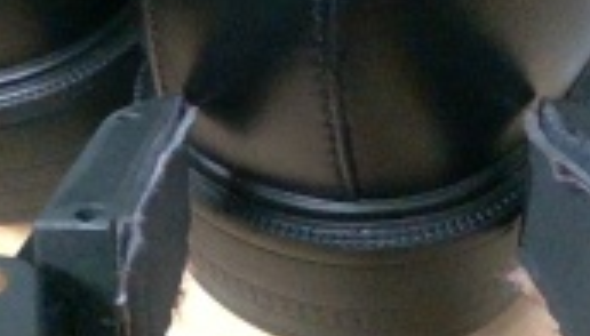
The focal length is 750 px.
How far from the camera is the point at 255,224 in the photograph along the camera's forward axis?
0.384ft

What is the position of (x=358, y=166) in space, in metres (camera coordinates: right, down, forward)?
(0.008, 0.000, 0.098)

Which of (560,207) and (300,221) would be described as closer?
(560,207)

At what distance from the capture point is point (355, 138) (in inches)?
4.15

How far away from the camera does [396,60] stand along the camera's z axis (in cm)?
8.4

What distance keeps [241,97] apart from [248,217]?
0.020m

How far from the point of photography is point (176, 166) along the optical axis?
0.291ft

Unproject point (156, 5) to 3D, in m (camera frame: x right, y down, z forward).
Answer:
(-0.021, -0.024, 0.109)

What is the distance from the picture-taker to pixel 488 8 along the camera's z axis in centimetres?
8.0

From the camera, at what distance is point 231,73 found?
0.331 ft

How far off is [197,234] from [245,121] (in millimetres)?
35

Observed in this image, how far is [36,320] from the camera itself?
64mm

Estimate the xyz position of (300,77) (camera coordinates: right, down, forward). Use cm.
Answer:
(0.1, -1.3, 10.2)

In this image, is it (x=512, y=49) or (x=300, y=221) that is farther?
(x=300, y=221)

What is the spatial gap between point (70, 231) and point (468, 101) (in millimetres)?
48

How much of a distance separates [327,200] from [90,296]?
53 mm

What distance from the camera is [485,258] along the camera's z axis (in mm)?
110

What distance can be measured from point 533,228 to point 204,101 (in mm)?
46

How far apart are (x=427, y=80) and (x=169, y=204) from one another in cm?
3.3

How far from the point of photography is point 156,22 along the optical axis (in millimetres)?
102
